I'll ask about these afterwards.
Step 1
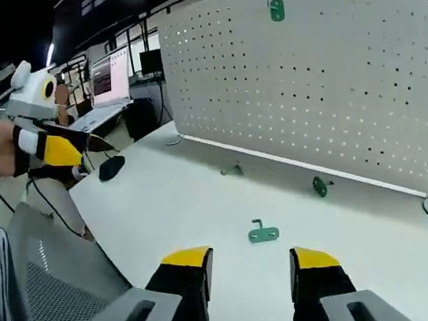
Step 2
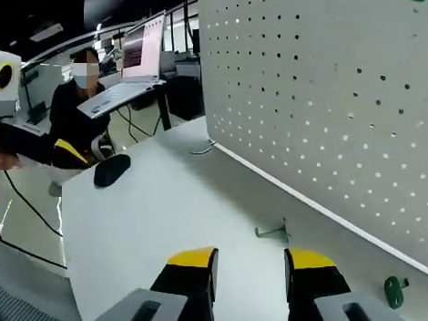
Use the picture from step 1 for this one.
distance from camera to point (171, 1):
131.9 in.
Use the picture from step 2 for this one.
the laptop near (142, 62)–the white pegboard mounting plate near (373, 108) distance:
27.5 in.
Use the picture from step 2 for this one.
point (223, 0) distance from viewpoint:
9.0 in.
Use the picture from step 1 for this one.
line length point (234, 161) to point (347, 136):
9.9 in.
